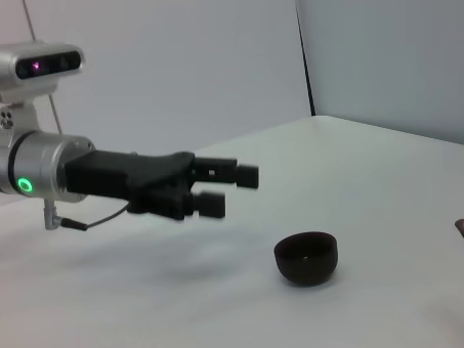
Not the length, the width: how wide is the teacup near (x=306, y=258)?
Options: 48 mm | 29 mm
48 mm

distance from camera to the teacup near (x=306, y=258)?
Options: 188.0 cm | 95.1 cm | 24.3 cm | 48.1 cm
48.1 cm

